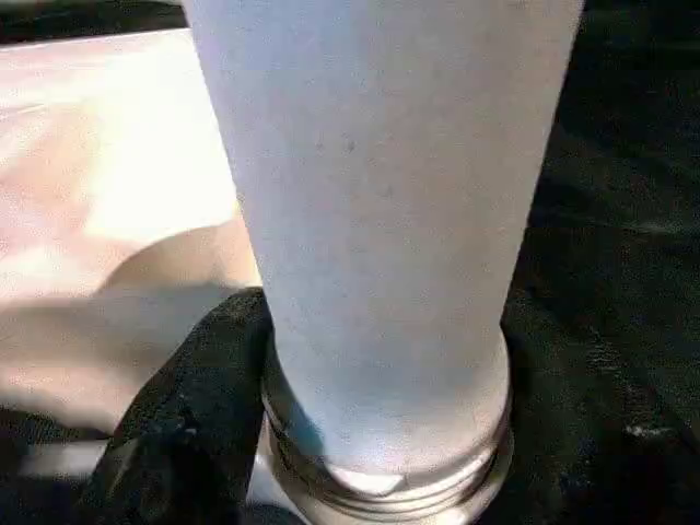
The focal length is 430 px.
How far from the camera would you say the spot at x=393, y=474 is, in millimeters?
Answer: 76 mm.
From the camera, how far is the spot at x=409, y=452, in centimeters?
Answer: The spot at x=409, y=452 sits about 7.4 cm away.
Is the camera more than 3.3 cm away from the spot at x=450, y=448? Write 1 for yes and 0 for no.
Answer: 1
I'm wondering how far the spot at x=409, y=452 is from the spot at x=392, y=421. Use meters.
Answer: Close to 0.008 m.
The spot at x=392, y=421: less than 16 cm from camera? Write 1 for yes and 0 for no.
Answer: 1
